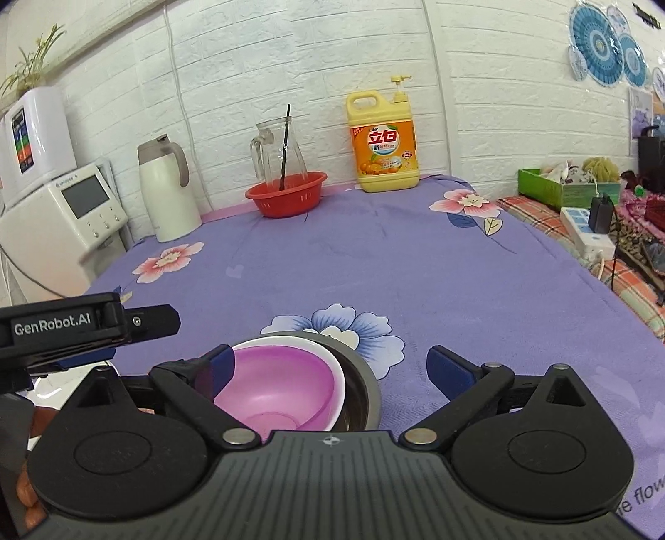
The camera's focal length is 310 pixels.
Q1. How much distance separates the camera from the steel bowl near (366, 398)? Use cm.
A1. 16.8 cm

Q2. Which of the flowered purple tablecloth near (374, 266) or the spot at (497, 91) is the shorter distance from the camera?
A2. The flowered purple tablecloth near (374, 266)

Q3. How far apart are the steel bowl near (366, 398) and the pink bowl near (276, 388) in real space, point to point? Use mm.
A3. 76 mm

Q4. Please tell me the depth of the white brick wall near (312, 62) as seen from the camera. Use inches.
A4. 24.8 in

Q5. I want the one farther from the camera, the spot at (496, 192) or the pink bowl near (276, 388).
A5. The spot at (496, 192)

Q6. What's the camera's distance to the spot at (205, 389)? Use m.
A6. 0.094 m

